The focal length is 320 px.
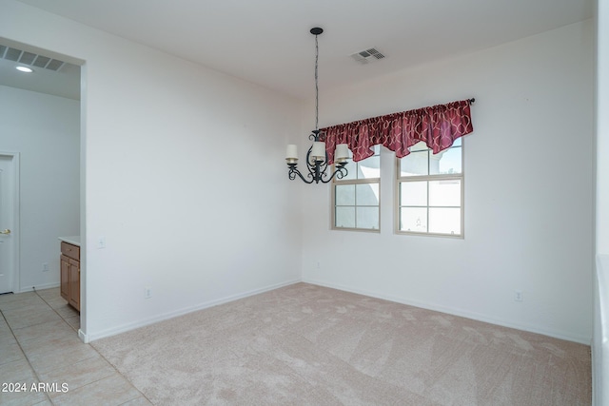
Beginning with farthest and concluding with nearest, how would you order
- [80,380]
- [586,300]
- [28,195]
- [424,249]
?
[28,195], [424,249], [586,300], [80,380]

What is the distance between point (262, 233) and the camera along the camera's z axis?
4.77 metres

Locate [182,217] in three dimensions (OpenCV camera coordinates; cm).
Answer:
(-146, 17, 384)

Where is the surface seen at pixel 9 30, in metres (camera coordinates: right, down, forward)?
(-2.46, -1.44, 2.70)

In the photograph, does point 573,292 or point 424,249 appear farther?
point 424,249

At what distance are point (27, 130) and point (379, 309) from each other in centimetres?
563

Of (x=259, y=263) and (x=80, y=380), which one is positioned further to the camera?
(x=259, y=263)

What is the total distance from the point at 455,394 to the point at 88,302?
3.25 m

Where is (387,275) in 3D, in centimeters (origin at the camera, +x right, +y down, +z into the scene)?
(113, 98, 436)

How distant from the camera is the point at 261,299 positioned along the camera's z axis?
437 cm

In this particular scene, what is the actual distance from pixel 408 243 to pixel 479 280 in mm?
892

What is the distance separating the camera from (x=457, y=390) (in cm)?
228

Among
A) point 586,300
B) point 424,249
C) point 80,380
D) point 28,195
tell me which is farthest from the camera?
point 28,195

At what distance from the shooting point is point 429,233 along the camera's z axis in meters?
4.05

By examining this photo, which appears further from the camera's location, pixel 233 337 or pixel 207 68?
pixel 207 68

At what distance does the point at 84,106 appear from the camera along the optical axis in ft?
10.3

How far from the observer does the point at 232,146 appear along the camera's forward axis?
4.38 metres

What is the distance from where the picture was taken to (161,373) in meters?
2.51

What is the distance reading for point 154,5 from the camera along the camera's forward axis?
9.20ft

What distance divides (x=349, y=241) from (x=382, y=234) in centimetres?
56

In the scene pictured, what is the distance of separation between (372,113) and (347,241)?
1.89 m

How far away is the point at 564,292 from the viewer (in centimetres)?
314

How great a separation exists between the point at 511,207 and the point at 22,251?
21.5 feet
